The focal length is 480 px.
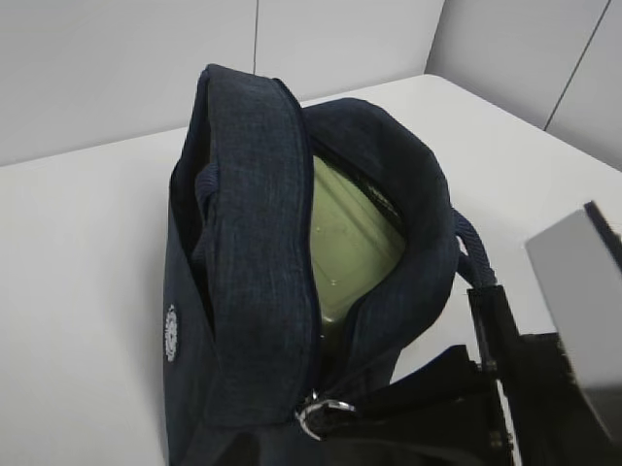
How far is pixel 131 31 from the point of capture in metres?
0.506

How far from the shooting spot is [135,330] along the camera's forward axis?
382 mm

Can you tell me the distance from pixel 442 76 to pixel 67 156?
62.2cm

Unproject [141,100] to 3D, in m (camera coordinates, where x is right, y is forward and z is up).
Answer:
(-0.197, 0.558, 0.136)

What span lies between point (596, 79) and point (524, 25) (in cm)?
12.9

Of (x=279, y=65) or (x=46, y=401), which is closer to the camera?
(x=46, y=401)

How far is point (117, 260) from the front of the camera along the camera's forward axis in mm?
429

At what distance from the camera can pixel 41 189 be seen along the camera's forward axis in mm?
480

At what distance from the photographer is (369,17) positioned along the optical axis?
701mm

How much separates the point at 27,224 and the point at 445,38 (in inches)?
27.12

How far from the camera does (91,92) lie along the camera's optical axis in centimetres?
51.8

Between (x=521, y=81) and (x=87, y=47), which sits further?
(x=521, y=81)

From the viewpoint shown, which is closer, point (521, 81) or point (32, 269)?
point (32, 269)

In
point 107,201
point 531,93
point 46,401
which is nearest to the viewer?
point 46,401

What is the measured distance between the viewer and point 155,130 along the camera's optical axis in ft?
1.944

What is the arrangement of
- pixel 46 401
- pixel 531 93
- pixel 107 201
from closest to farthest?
1. pixel 46 401
2. pixel 107 201
3. pixel 531 93

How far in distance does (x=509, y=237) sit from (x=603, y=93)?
0.993ft

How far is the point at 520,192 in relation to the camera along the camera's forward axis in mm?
598

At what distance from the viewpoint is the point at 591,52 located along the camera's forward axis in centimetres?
66.1

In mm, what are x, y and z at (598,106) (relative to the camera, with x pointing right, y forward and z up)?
(405, 682, 157)

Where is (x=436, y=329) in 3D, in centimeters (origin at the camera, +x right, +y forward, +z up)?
(11.2, 42.5, -10.0)

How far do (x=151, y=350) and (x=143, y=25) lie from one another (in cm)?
34.0

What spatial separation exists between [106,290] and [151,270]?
1.57 inches
